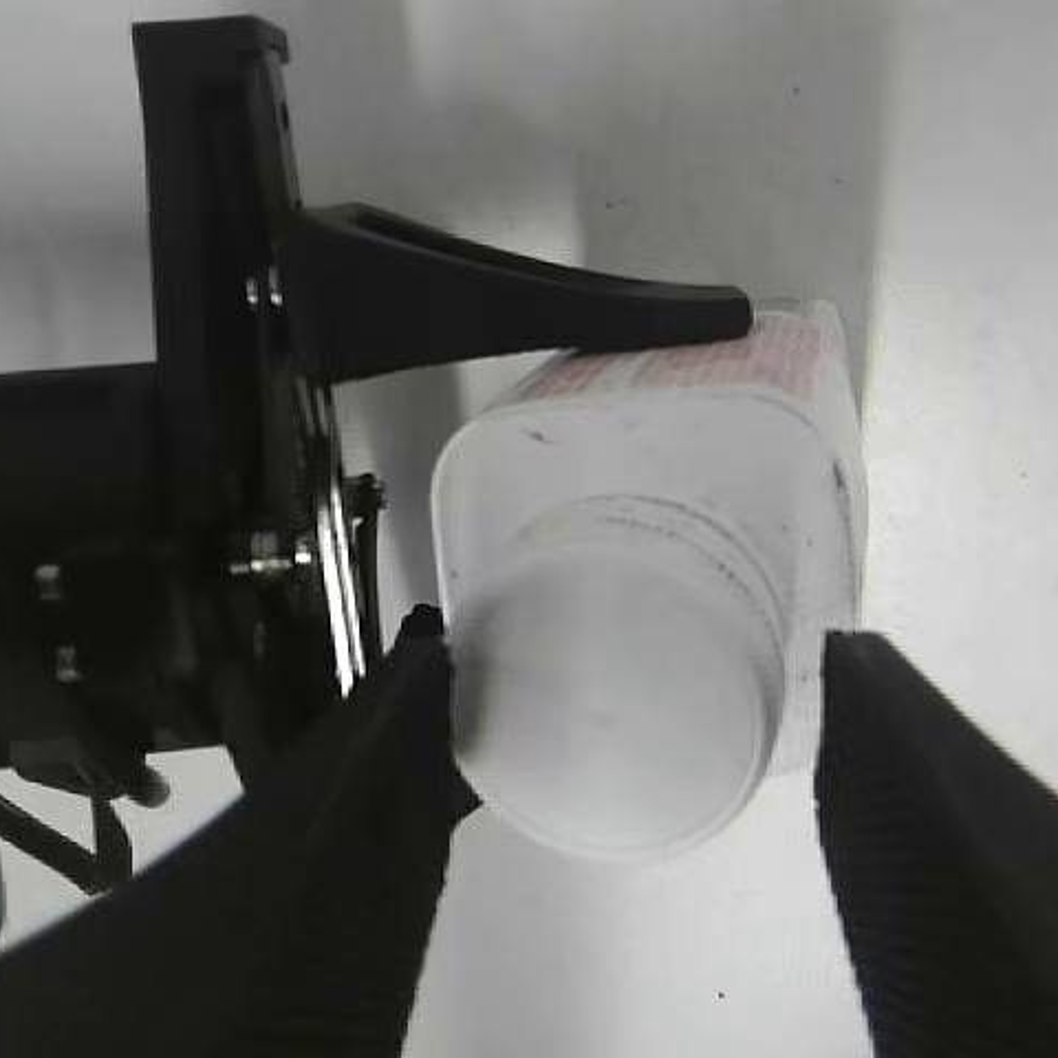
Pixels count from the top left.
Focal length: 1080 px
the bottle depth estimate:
121 mm
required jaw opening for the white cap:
35 mm
